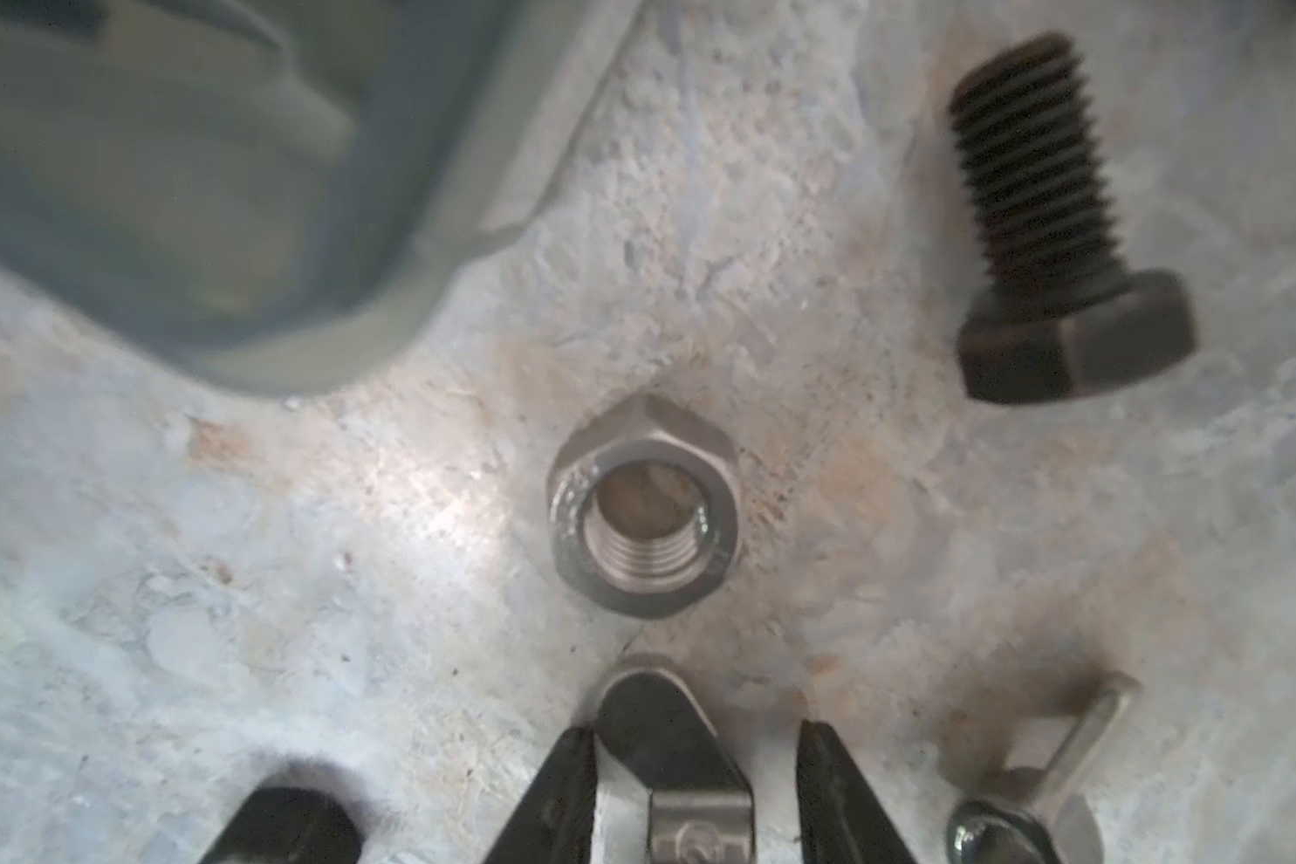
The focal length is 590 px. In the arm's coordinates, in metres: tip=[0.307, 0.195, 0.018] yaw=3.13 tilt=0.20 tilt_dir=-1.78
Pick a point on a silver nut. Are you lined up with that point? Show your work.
Silver nut: pixel (644, 495)
Going straight down, the gripper lands at: (685, 761)
Gap right in the image ~ -0.005 m
Gap up in the image ~ 0.042 m
Image right, in the arm's axes = (cos(yaw), sin(yaw)) = (cos(3.13), sin(3.13)) = (-1.000, 0.012)
Image up, in the arm's axes = (-sin(yaw), cos(yaw)) = (-0.012, -1.000)
Move = gap right * image right + gap up * image up = -0.005 * (-1.000, 0.012) + 0.042 * (-0.012, -1.000) = (0.004, -0.042) m
Target = tip + move = (0.307, 0.195) + (0.004, -0.042) = (0.311, 0.153) m
Length of the move = sqrt(0.004**2 + (-0.042)**2) = 0.042 m
Lined up (within 0.02 m)? 0.042 >= 0.02, so no
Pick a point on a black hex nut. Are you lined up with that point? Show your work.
Black hex nut: pixel (283, 854)
Going straight down, the gripper lands at: (685, 761)
Gap right in the image ~ -0.061 m
Gap up in the image ~ -0.009 m
Image right, in the arm's axes = (cos(yaw), sin(yaw)) = (cos(3.13), sin(3.13)) = (-1.000, 0.012)
Image up, in the arm's axes = (-sin(yaw), cos(yaw)) = (-0.012, -1.000)
Move = gap right * image right + gap up * image up = -0.061 * (-1.000, 0.012) + (-0.009) * (-0.012, -1.000) = (0.061, 0.008) m
Target = tip + move = (0.307, 0.195) + (0.061, 0.008) = (0.368, 0.203) m
Length of the move = sqrt(0.061**2 + 0.008**2) = 0.062 m
Lined up (within 0.02 m)? 0.062 >= 0.02, so no
